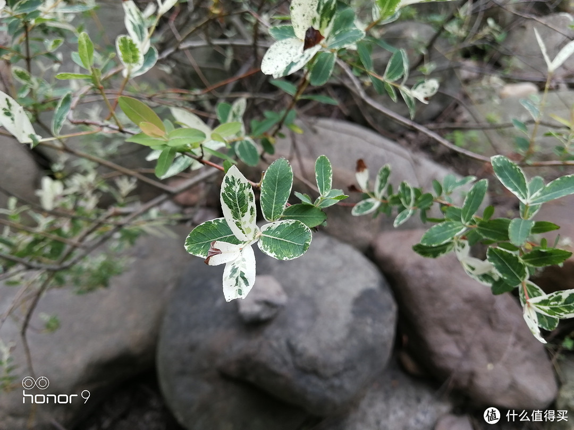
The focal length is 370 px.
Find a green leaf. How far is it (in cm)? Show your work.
Location: (238, 205)
Edges: (230, 166), (246, 241)
Apparent size = √((246 − 230)² + (241 − 166)²) = 77 px
Actual size ≈ 3.8 cm
Distance from the camera = focal length × actual size / apparent size = 370 × 3.8 / 77 = 18.3 cm
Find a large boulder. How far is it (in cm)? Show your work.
Location: (464, 328)
Edges: (377, 238), (543, 407)
Apparent size = √((543 − 377)² + (407 − 238)²) = 237 px
Actual size ≈ 32.3 cm
Distance from the camera = focal length × actual size / apparent size = 370 × 32.3 / 237 = 50.4 cm
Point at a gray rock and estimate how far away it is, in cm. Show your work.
Location: (345, 163)
Edges: (279, 140), (438, 213)
Apparent size = √((438 − 279)² + (213 − 140)²) = 175 px
Actual size ≈ 27.5 cm
Distance from the camera = focal length × actual size / apparent size = 370 × 27.5 / 175 = 58.1 cm
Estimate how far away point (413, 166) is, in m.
0.585
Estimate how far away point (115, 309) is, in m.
0.521
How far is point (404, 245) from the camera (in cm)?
53.4
